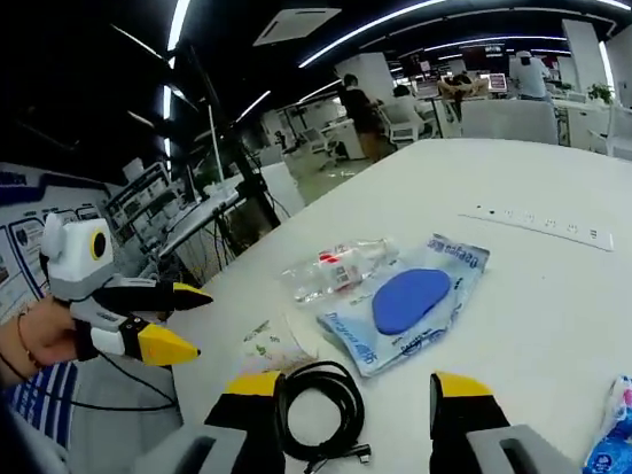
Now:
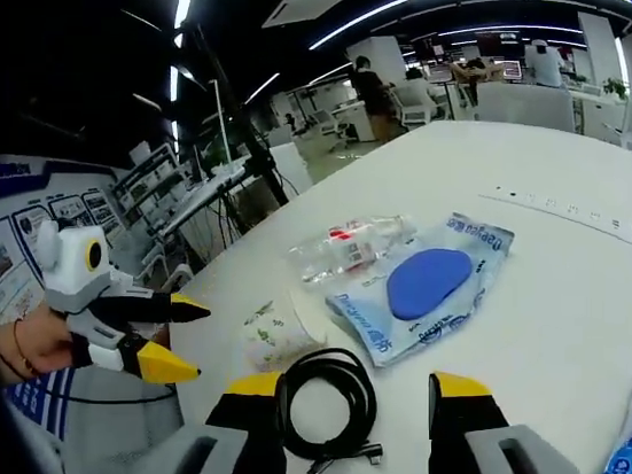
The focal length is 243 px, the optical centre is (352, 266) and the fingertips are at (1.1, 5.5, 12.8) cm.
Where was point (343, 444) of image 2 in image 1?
[336, 445]
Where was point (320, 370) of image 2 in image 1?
[314, 381]
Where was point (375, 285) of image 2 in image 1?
[361, 303]
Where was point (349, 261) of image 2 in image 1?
[337, 282]
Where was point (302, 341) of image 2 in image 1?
[296, 356]
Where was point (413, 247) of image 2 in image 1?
[396, 268]
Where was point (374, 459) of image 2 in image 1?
[363, 458]
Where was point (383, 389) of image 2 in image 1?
[369, 397]
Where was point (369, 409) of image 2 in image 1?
[358, 414]
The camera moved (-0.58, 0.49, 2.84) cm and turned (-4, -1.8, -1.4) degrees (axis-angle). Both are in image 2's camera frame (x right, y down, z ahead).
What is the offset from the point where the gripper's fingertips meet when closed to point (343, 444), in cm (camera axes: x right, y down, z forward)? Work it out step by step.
In image 1: (336, 445)
Lens distortion: too large to triangulate
Estimated depth ≈ 15.5 cm
Right of the camera ≈ -0.7 cm
Down from the camera ≈ 14.2 cm
From the fingertips = (right, down, depth) - fingertips = (-0.7, 14.2, 15.5) - (1.1, 5.5, 12.8) = (-1.8, 8.7, 2.7) cm
If I closed now, would that point be between the fingertips? no
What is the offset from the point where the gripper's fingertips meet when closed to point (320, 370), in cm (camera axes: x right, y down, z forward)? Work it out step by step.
In image 1: (314, 381)
Lens distortion: too large to triangulate
Estimated depth ≈ 22.2 cm
Right of the camera ≈ -3.1 cm
Down from the camera ≈ 10.2 cm
From the fingertips = (right, down, depth) - fingertips = (-3.1, 10.2, 22.2) - (1.1, 5.5, 12.8) = (-4.2, 4.7, 9.4) cm
If I closed now, would that point be between the fingertips? no
